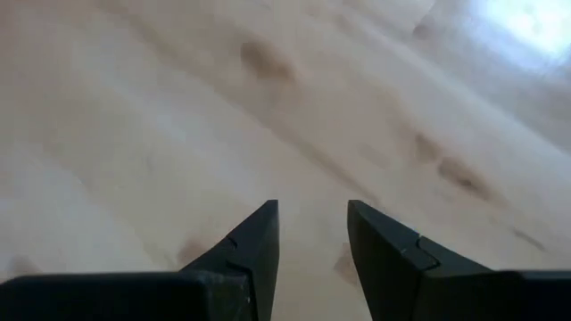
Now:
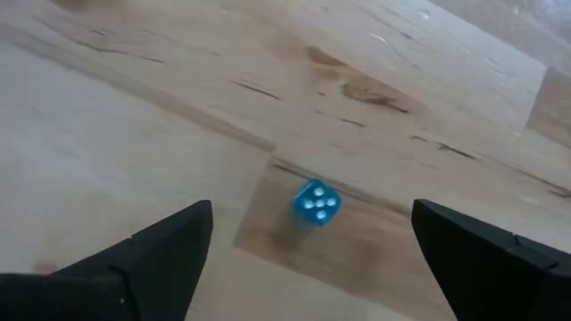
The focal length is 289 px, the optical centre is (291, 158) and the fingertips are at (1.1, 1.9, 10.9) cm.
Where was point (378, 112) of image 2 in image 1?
[463, 191]
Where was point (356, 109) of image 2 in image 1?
[446, 185]
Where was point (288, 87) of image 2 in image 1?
[397, 159]
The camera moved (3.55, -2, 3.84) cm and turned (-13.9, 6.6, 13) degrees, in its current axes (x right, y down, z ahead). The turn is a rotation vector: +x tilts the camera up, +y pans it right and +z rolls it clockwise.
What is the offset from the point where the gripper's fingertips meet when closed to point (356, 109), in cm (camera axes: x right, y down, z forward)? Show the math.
Match in image 1: (446, 185)
Lens distortion: small
Corrected for the turn = (446, 185) rotated by (13.9, -6.6, -13) degrees = (402, 84)
Disparity in x = 402 - 356 = 46 px
Pixels from centre = 402 - 291 = 111 px
Depth = (focal length * move right - pixels from centre * move ahead) / disparity = (289 * 3.55 - 111 * 3.84) / 46 = (1025.95 - 426.24) / 46 = 599.71 / 46 = 13.0 cm
Right of the camera = (x - centre x) * depth / focal length = (356 - 291) * 13.0 / 289 = 2.9 cm
Down from the camera = (y - centre y) * depth / focal length = (109 - 158) * 13.0 / 289 = -2.2 cm
From the fingertips = (right, down, depth) - fingertips = (2.9, -2.2, 13.0) - (1.1, 1.9, 10.9) = (1.8, -4.1, 2.1) cm
Is that point where the fingertips would close? no
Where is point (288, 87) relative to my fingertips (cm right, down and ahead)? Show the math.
Match in image 1: (397, 159)
Lens distortion: small
Corrected for the turn = (397, 159) rotated by (13.9, -6.6, -13) degrees = (354, 69)
Disparity in x = 354 - 288 = 66 px
Pixels from centre = 354 - 291 = 63 px
Depth = (focal length * move right - pixels from centre * move ahead) / disparity = (289 * 3.55 - 63 * 3.84) / 66 = (1025.95 - 241.92) / 66 = 784.03 / 66 = 11.9 cm
Right of the camera = (x - centre x) * depth / focal length = (288 - 291) * 11.9 / 289 = -0.1 cm
Down from the camera = (y - centre y) * depth / focal length = (87 - 158) * 11.9 / 289 = -2.9 cm
From the fingertips = (right, down, depth) - fingertips = (-0.1, -2.9, 11.9) - (1.1, 1.9, 10.9) = (-1.2, -4.8, 1.0) cm
Is that point where the fingertips would close? no
